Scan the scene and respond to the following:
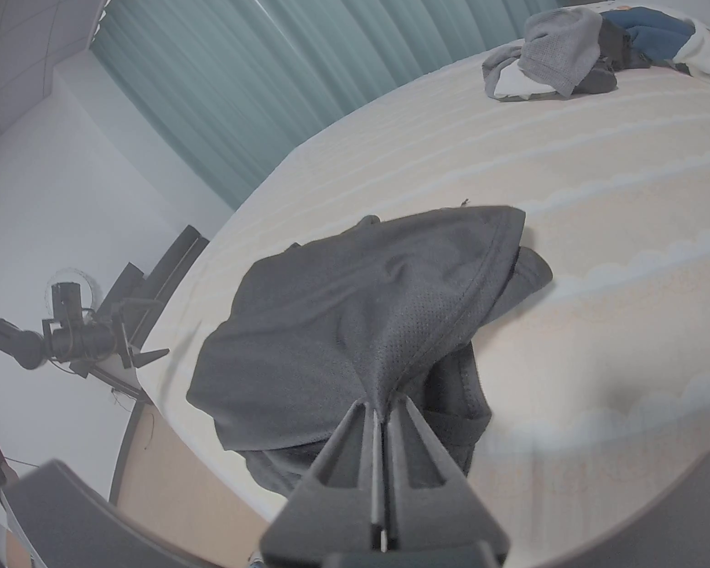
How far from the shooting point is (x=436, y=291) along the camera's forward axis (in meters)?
0.12

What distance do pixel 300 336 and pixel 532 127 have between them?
0.33 m

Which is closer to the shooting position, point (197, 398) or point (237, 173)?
point (197, 398)

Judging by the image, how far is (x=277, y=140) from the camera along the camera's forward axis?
165.6 cm

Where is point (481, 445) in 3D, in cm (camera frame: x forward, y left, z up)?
(8.9, -5.7, -7.6)

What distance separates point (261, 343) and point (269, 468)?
0.325ft

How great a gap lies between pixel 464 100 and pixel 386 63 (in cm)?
119.7

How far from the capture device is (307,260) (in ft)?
0.73

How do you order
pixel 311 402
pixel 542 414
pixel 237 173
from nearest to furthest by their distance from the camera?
1. pixel 542 414
2. pixel 311 402
3. pixel 237 173

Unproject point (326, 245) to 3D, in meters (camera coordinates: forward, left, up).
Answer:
(0.214, 0.026, 0.035)

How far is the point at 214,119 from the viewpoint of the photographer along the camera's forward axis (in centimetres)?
156.6

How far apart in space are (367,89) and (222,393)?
168.5cm

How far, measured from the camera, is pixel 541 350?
0.10 m

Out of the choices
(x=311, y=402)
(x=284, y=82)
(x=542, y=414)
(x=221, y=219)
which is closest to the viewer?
(x=542, y=414)

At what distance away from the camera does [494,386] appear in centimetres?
10.1

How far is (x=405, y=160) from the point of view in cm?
31.0

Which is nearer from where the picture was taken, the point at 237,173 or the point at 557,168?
the point at 557,168

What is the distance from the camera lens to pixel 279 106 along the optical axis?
4.674 feet

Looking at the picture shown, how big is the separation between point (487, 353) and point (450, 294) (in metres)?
0.04

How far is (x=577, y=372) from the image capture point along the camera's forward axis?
79 mm

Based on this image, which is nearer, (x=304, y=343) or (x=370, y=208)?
(x=304, y=343)

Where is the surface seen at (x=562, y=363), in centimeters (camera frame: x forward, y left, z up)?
(8.5, -9.8, -3.9)

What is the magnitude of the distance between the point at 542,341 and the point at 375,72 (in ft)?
5.46
